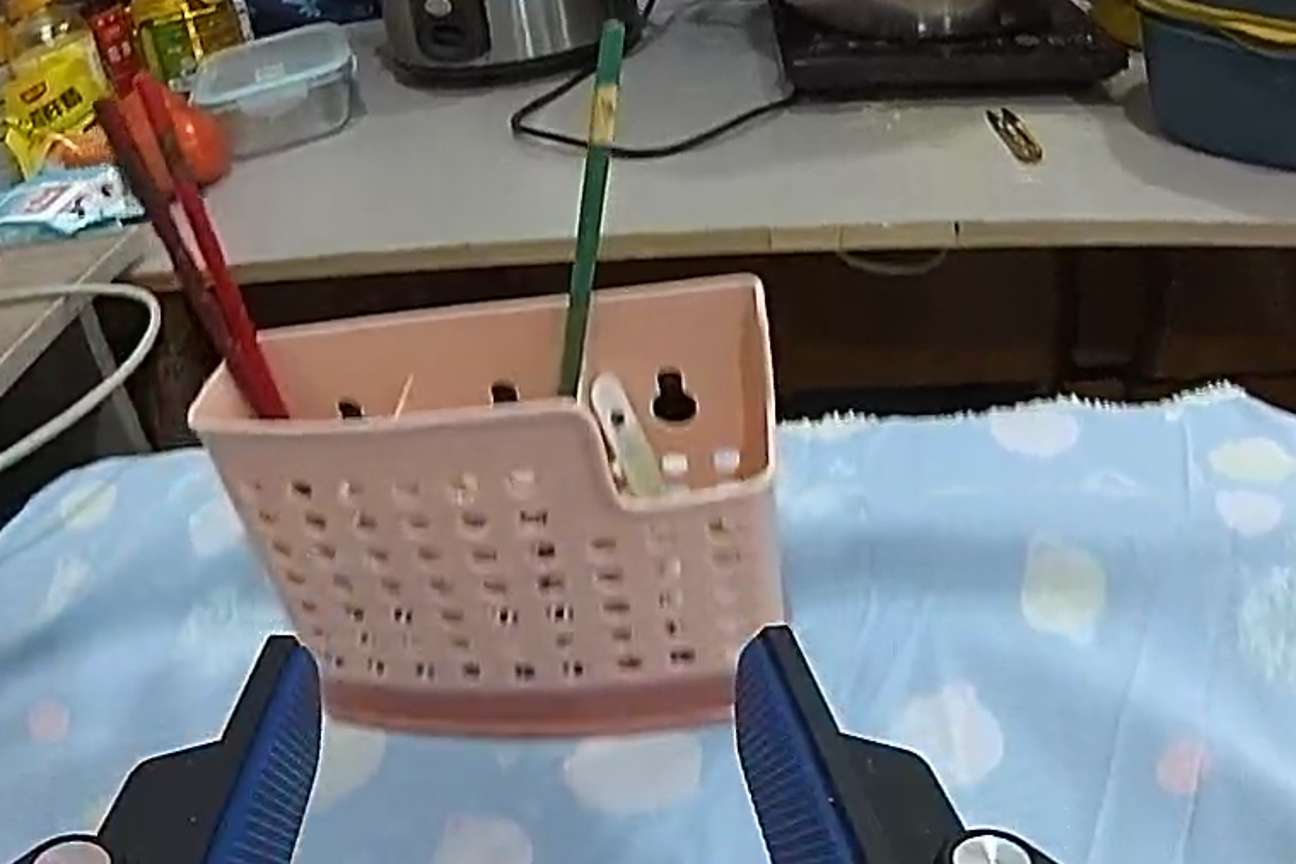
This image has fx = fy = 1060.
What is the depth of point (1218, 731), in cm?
29.7
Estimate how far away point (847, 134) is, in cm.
73.4
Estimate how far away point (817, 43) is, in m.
0.787
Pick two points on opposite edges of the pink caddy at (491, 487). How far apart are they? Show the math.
Actual size ≈ 16.1 cm
Opposite edges: (471, 306), (520, 736)
Apparent size = √((520 - 471)² + (736 - 306)²) = 433 px
